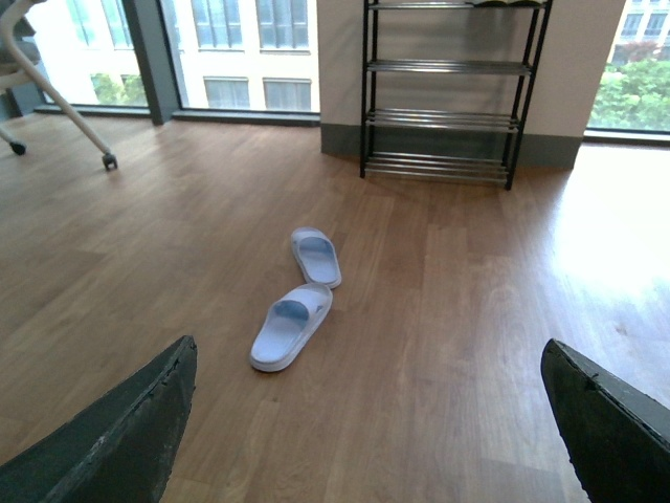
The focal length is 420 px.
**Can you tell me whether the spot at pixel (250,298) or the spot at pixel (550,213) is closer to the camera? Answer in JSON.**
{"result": "spot at pixel (250,298)"}

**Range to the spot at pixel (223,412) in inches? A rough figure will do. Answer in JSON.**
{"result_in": 27}

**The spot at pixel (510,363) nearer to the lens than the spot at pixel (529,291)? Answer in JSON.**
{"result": true}

